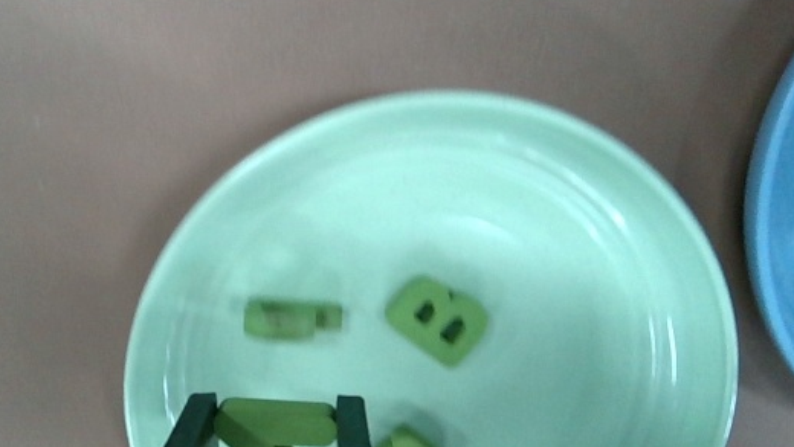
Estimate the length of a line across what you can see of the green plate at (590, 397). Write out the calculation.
True size ≈ 18.4 cm
Edges: (173, 237), (737, 375)
Apparent size = √((737 − 173)² + (375 − 237)²) = 581 px
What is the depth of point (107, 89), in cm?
19.4
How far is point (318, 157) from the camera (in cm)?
18.4
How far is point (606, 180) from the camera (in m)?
0.18
